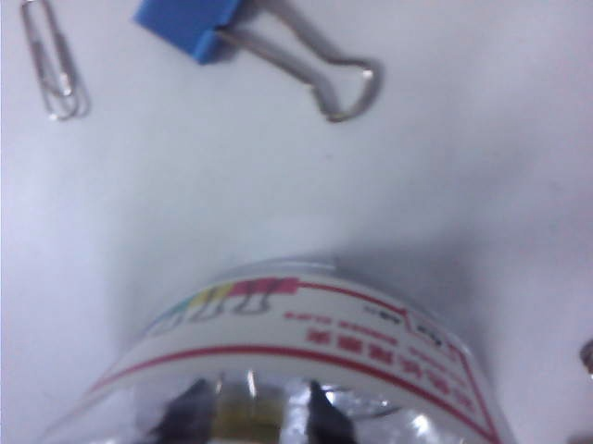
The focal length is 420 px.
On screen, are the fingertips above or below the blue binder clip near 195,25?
below
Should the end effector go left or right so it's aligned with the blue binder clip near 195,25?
left
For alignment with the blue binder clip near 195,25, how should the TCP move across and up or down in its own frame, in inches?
0.5 in left and 2.8 in up
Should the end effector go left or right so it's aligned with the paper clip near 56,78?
left
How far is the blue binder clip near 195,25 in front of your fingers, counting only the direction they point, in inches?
1.2 in
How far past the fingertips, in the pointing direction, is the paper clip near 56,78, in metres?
0.039 m
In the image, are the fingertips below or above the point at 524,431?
above
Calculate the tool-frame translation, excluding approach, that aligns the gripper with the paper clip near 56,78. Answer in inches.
1.9 in left and 2.3 in up
